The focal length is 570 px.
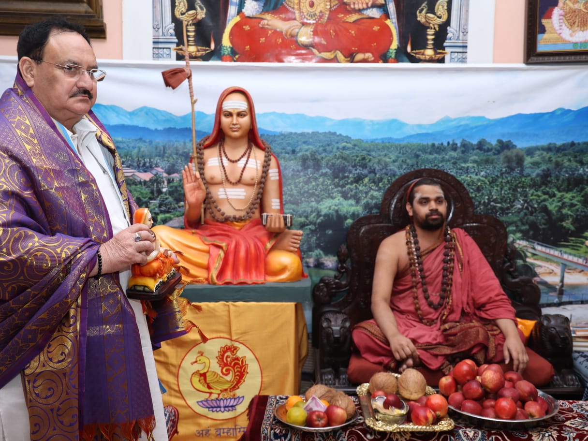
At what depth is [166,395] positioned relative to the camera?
143 inches

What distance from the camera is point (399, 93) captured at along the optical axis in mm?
4546

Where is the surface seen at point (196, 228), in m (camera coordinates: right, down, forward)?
(-0.70, 0.06, 4.05)

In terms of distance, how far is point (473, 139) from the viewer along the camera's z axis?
4.58 m

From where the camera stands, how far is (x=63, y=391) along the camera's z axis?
5.91 feet

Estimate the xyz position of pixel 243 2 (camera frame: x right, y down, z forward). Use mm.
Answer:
(-395, -1717, 4491)

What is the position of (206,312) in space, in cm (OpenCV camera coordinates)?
(-55, 58, 360)

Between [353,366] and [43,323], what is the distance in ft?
7.27

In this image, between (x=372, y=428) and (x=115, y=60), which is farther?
(x=115, y=60)

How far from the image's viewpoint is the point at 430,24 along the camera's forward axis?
4.48 meters

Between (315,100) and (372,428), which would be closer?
(372,428)

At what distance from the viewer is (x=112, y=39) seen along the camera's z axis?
177 inches

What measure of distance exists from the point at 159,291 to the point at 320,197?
279cm

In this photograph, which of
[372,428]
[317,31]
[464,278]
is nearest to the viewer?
[372,428]

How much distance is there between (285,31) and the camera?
452 cm

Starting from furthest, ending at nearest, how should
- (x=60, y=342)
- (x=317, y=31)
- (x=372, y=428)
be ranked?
(x=317, y=31) > (x=372, y=428) > (x=60, y=342)

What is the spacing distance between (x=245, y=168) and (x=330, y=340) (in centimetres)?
133

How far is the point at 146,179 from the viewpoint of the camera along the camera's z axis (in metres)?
4.63

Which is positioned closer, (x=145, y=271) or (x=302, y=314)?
(x=145, y=271)

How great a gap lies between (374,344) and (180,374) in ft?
4.10

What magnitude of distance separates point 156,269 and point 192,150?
2564 mm

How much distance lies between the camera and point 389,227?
4100mm

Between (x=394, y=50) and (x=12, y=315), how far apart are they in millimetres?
3609
